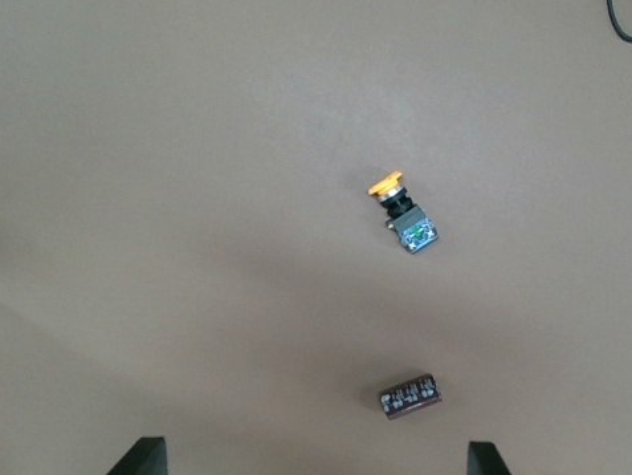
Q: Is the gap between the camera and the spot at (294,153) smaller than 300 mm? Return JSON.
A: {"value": false}
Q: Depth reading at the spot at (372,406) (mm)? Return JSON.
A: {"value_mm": 557}
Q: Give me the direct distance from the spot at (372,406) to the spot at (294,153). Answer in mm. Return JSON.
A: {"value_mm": 288}
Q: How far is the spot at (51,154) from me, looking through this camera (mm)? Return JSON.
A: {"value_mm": 578}
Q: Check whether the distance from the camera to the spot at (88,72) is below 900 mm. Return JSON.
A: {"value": true}
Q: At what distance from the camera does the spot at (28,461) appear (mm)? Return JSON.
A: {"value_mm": 612}
